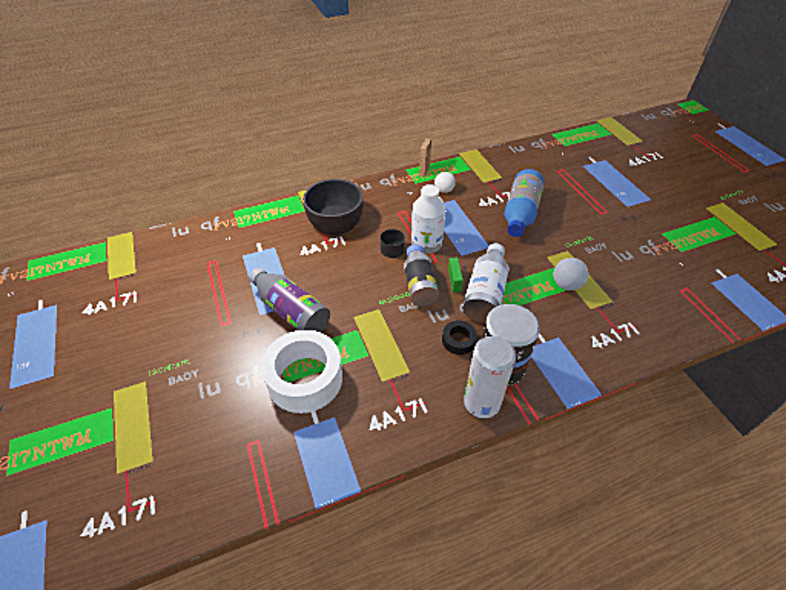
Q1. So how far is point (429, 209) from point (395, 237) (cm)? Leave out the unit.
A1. 10.7

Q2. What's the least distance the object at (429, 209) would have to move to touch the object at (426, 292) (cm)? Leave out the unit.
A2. 1.6

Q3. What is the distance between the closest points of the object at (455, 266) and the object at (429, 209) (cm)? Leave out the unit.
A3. 5.1

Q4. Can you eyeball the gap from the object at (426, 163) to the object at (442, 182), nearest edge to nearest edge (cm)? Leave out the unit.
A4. 4.0

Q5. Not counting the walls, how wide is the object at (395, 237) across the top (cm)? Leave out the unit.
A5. 4.4

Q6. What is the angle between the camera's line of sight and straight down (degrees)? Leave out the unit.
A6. 41

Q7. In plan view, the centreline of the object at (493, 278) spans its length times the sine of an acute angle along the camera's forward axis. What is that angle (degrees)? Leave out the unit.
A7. 72

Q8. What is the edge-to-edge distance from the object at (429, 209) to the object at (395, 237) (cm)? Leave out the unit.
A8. 1.6

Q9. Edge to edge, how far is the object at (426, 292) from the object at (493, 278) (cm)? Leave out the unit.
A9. 4.4

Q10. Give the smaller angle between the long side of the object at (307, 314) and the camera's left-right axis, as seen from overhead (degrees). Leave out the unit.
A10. 42

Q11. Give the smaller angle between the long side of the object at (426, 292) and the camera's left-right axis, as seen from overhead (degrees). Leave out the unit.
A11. 83

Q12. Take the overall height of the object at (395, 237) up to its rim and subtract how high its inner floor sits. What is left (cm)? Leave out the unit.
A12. 2.6

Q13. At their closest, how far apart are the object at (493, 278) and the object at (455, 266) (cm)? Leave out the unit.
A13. 1.2

